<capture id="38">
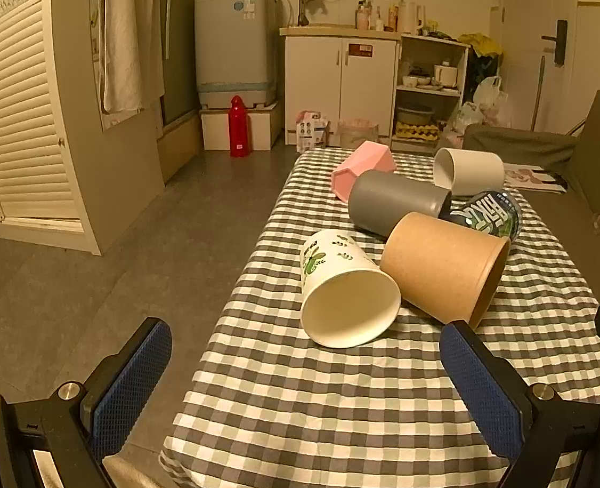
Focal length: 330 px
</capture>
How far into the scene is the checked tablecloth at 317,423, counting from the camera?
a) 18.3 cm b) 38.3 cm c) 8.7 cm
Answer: a)
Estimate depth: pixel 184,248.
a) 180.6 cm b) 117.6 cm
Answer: b)
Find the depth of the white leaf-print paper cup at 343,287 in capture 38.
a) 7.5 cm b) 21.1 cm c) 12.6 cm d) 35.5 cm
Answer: b)
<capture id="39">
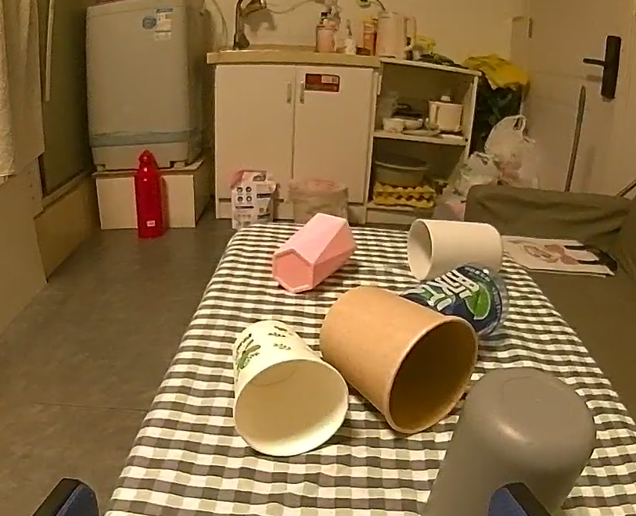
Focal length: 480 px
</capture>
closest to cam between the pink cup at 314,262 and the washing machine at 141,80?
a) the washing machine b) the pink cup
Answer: b)
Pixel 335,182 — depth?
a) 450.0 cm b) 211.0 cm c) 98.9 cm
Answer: b)
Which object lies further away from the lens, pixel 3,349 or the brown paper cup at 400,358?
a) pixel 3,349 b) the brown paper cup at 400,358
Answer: a)
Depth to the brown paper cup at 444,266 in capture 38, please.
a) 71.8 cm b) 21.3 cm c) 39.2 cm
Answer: b)
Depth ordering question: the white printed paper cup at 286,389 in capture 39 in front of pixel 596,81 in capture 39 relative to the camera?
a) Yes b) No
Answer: a)
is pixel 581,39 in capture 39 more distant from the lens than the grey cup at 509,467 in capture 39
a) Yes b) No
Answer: a)
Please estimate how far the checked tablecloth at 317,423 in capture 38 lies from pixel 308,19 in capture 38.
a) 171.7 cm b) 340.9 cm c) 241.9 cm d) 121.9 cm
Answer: c)
